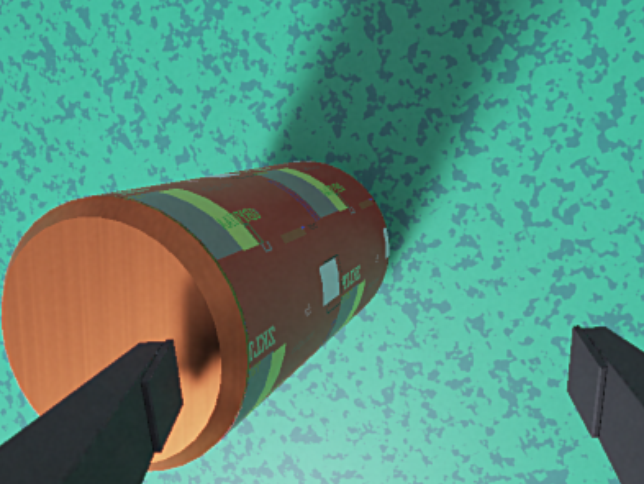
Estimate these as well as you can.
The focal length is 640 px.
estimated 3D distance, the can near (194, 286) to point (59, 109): 19 centimetres
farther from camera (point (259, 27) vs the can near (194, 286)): Point (259, 27)
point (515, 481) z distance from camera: 25 centimetres
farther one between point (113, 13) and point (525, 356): Point (113, 13)
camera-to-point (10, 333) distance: 16 centimetres
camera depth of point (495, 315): 24 centimetres
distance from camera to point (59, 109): 29 centimetres
